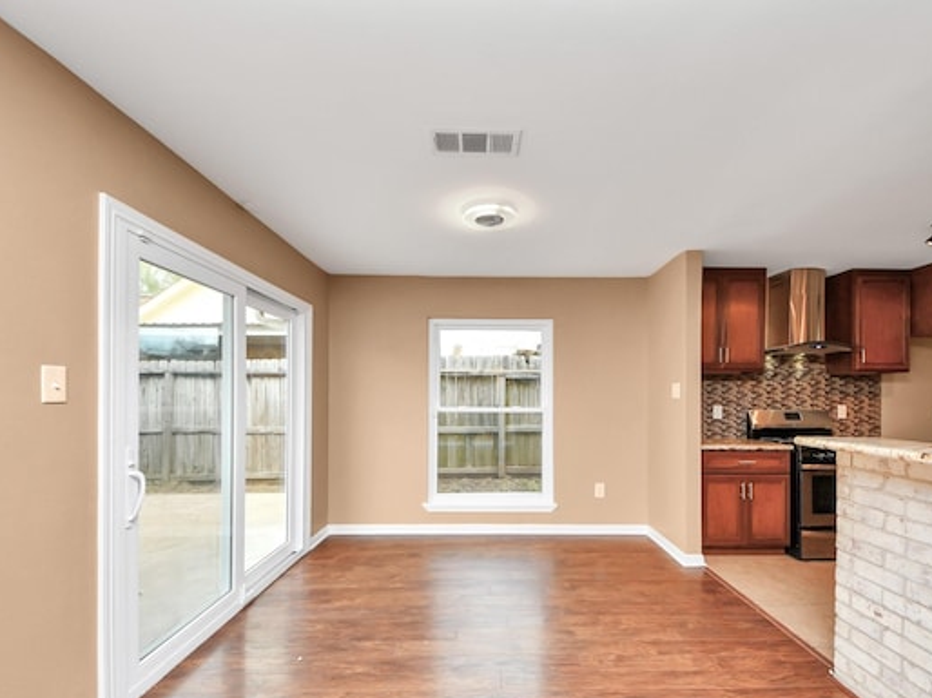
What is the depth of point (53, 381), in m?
1.66
